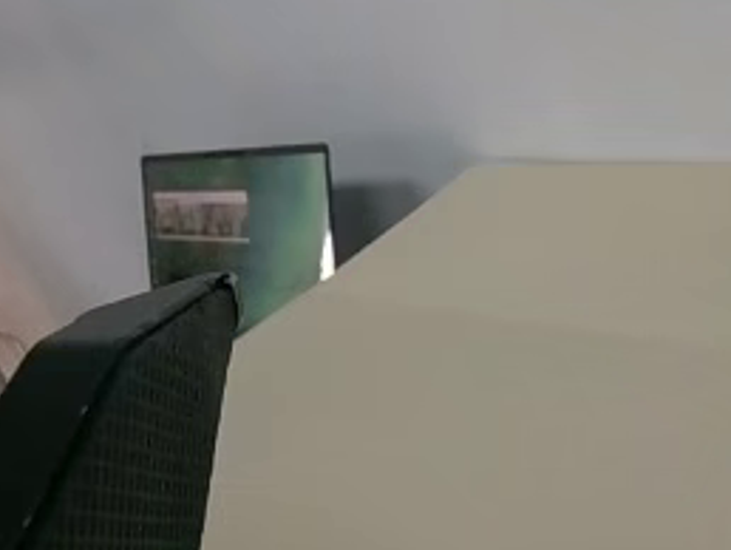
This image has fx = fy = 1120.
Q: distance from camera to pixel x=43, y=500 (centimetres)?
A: 6.8 cm
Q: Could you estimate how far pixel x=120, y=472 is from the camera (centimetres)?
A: 7.7 cm
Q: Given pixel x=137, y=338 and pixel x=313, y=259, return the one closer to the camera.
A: pixel x=137, y=338
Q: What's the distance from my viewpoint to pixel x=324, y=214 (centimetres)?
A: 90.8 cm
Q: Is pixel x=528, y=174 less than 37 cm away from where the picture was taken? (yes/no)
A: no
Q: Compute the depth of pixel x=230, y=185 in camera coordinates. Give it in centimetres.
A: 99.8 cm
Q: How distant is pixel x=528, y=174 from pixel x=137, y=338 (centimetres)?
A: 72.2 cm
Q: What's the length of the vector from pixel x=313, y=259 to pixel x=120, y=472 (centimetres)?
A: 85.0 cm
